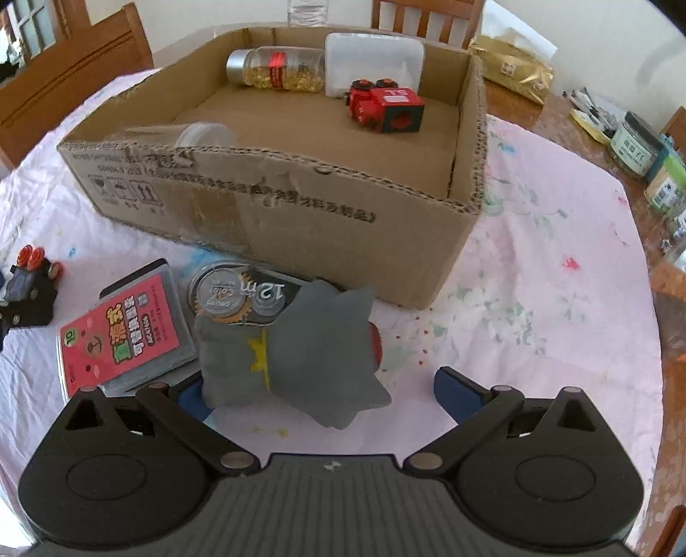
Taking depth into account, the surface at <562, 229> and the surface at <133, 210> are 313 mm apart.
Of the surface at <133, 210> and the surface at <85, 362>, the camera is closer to the surface at <85, 362>.
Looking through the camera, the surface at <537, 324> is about 164 mm away.
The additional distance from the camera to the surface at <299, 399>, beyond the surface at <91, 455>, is 75 mm.
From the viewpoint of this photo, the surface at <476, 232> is 195 mm away.
